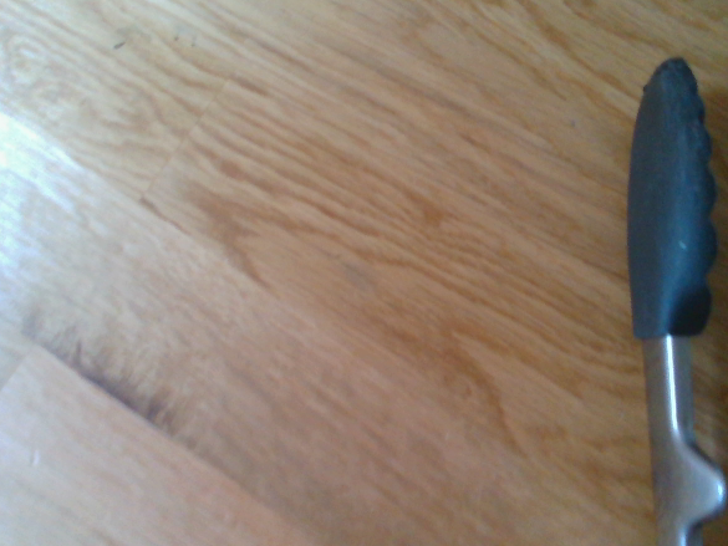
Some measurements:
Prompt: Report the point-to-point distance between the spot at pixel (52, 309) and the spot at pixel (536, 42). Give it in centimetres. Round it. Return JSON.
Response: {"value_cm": 17}

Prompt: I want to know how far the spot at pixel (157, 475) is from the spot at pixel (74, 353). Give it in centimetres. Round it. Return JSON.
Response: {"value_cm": 4}

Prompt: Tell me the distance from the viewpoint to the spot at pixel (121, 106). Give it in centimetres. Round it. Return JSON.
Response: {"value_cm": 24}

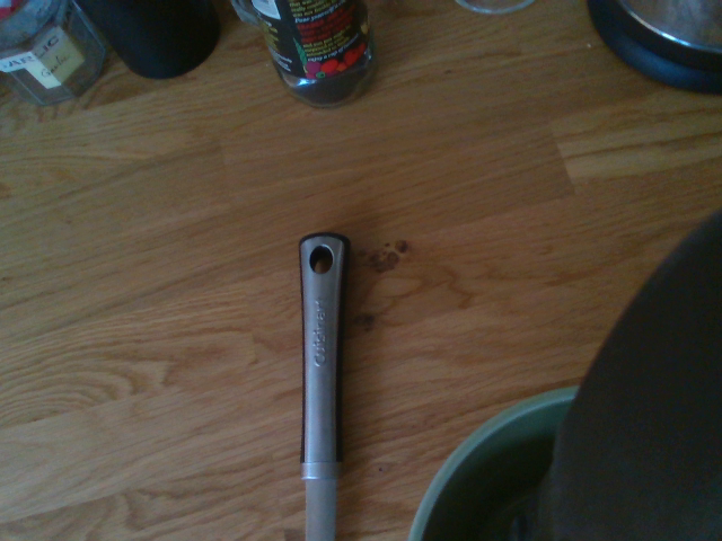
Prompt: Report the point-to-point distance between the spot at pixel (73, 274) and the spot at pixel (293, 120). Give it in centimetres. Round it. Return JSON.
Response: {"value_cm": 16}

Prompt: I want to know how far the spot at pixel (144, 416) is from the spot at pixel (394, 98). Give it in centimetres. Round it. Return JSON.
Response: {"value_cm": 24}

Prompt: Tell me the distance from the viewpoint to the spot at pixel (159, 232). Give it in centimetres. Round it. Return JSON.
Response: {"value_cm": 42}

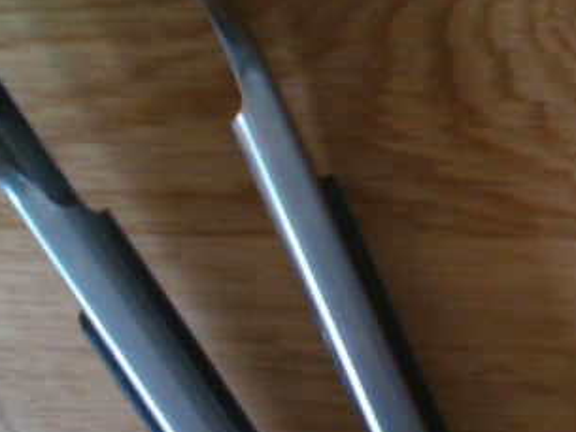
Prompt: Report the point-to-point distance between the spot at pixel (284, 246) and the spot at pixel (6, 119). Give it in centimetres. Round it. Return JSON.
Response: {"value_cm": 5}

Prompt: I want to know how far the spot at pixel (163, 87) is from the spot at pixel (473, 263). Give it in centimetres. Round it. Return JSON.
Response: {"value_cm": 6}

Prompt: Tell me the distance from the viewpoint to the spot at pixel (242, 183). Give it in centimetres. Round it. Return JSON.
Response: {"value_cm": 21}

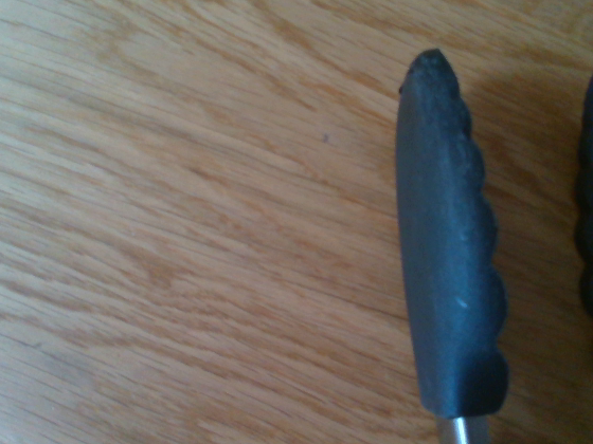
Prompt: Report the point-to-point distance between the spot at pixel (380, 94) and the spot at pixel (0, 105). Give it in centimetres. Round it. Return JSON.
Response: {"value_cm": 9}

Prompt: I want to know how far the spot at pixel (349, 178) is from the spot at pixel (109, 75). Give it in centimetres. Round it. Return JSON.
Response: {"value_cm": 7}

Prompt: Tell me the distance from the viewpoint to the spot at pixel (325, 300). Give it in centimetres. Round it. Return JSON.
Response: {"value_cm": 16}

